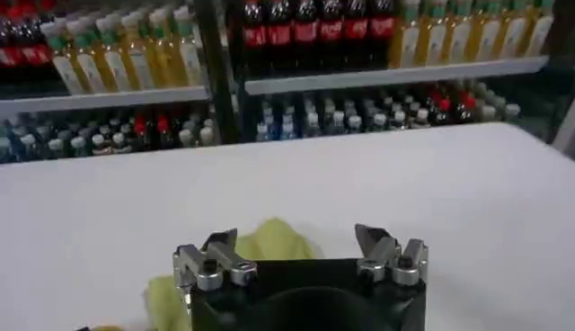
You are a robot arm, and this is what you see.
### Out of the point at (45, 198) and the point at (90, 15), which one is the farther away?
point at (90, 15)

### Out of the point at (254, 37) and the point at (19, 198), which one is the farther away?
point at (254, 37)

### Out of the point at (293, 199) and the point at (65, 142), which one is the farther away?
point at (65, 142)

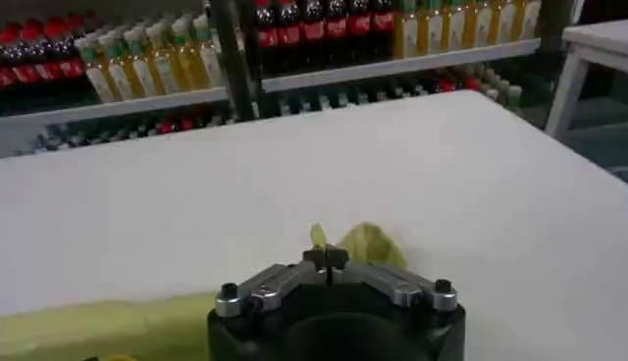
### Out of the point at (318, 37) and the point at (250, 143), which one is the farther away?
point at (318, 37)

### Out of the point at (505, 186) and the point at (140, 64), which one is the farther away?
point at (140, 64)

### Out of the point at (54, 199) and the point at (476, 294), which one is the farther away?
point at (54, 199)

